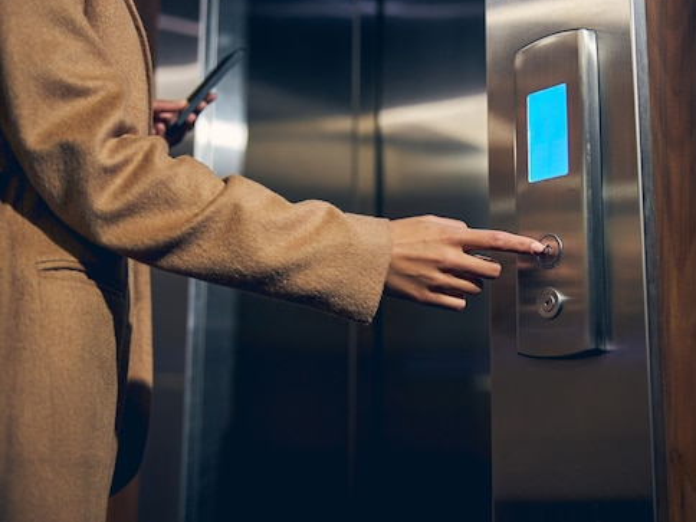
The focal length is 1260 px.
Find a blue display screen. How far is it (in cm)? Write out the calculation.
Pixel: (547, 134)
Edges: (547, 179), (548, 87)
Size in the image = √((548 − 547)² + (179 − 87)²) = 92 px
Actual size ≈ 9.1 cm
Distance from the camera = focal length × actual size ÷ size in the image = 1260 × 9.1 ÷ 92 = 124.6 cm
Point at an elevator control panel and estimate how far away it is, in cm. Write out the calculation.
Pixel: (561, 196)
Edges: (558, 35), (561, 354)
Size in the image = √((561 − 558)² + (354 − 35)²) = 319 px
Actual size ≈ 31.0 cm
Distance from the camera = focal length × actual size ÷ size in the image = 1260 × 31.0 ÷ 319 = 122.4 cm
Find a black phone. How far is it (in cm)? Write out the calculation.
Pixel: (206, 88)
Edges: (166, 134), (240, 48)
Size in the image = √((240 − 166)² + (134 − 48)²) = 113 px
Actual size ≈ 14.7 cm
Distance from the camera = focal length × actual size ÷ size in the image = 1260 × 14.7 ÷ 113 = 163.9 cm
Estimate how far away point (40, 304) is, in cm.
109.8
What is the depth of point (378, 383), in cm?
179.5
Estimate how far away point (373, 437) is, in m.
1.783
